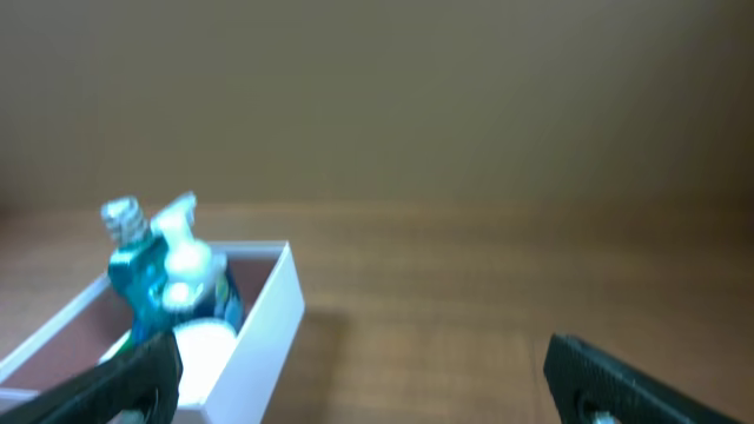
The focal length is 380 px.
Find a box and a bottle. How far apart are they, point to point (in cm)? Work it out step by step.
Box: pixel (64, 349), depth ≈ 35.1 cm
Bottle: pixel (200, 295), depth ≈ 34.4 cm
Offset across the image ≈ 14.1 cm
Depth offset = 35.1 - 34.4 = 0.7 cm
Total distance = √(offset across the image² + depth offset²) = √(14.1² + 0.7²) = 14.1 cm
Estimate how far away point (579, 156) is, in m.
0.577
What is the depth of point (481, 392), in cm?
33.8
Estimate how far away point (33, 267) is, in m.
0.603
